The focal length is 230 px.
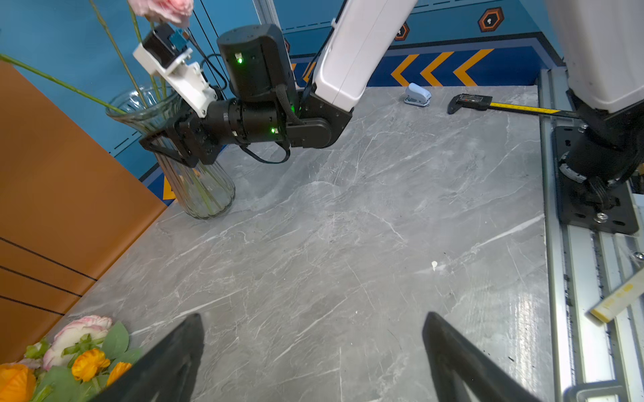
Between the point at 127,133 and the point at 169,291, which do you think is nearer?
the point at 169,291

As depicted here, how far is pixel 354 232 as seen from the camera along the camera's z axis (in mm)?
390

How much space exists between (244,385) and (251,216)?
26.9 centimetres

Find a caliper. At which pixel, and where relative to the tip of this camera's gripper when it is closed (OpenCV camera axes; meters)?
(470, 102), offset (0.343, -0.247, 0.402)

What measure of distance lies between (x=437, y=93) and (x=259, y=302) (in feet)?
1.986

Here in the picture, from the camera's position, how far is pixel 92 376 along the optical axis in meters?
0.299

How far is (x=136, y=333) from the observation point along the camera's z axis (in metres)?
0.376

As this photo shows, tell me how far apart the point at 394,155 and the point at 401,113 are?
147 millimetres

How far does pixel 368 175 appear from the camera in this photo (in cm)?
46.2

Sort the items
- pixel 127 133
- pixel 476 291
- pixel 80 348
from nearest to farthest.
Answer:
pixel 476 291, pixel 80 348, pixel 127 133

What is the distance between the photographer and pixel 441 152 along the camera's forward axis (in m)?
0.448

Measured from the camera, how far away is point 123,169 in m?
0.509

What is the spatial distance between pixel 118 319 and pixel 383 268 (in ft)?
1.540

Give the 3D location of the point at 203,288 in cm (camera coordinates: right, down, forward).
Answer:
(-19.7, 15.1, 39.7)

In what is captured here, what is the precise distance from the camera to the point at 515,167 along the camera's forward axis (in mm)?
386

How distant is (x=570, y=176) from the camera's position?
1.121 feet

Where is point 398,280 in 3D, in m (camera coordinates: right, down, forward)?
(0.120, 0.113, 0.324)

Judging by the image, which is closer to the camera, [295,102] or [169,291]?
[295,102]
